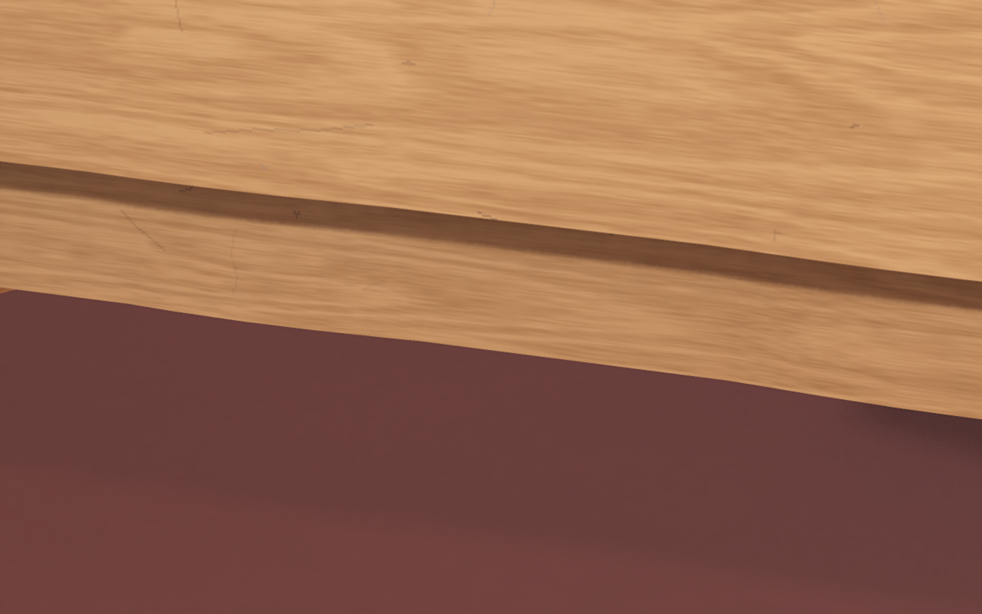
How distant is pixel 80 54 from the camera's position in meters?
0.692

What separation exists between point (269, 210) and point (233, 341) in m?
0.345

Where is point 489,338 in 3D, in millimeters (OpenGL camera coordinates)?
(0, -6, -704)

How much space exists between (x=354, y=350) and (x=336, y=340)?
0.010m

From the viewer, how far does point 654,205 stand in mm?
664

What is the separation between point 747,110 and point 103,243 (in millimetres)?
144

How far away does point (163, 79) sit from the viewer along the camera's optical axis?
687 millimetres

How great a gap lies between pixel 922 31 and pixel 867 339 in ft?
0.221

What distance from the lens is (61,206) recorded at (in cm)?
72.3

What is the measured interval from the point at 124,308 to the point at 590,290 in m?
0.405

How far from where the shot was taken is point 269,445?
0.968 m

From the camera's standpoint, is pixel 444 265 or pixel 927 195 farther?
pixel 444 265

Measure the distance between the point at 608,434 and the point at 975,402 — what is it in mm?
316

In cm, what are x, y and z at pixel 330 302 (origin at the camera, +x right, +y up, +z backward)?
(-3.2, 0.1, -71.0)

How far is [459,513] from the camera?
0.924m

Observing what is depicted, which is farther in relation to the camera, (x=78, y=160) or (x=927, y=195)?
(x=78, y=160)

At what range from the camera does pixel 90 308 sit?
3.530ft

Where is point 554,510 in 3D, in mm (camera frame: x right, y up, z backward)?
(16, -52, -928)

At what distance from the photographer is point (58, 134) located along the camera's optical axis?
0.698 m

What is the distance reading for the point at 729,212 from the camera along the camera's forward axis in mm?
659
